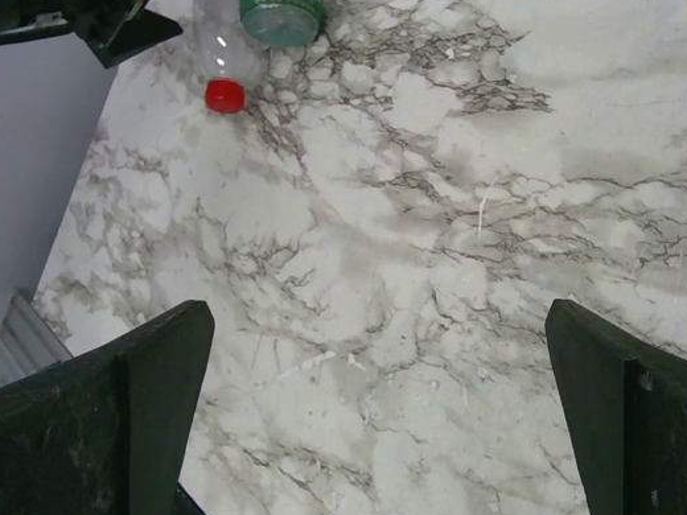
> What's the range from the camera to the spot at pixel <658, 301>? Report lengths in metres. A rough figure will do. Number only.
0.28
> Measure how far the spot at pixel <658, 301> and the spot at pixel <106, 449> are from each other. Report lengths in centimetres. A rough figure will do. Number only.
27
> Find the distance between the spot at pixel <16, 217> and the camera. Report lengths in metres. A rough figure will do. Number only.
0.73
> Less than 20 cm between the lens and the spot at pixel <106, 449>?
yes
